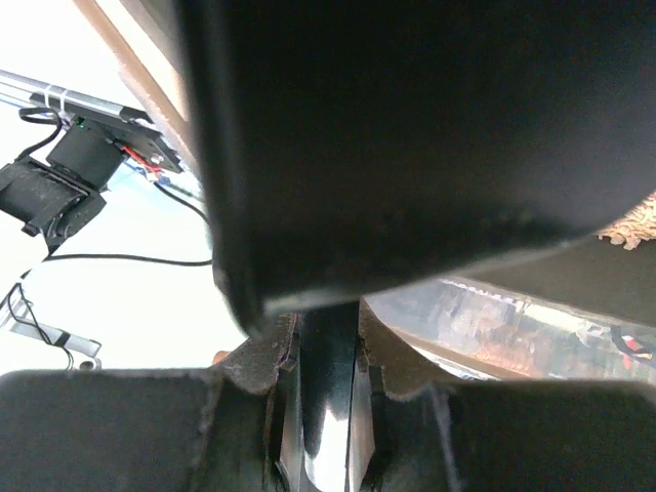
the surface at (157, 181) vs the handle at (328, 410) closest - The handle at (328, 410)
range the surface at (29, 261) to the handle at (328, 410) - 16 in
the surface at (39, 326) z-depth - 30 in
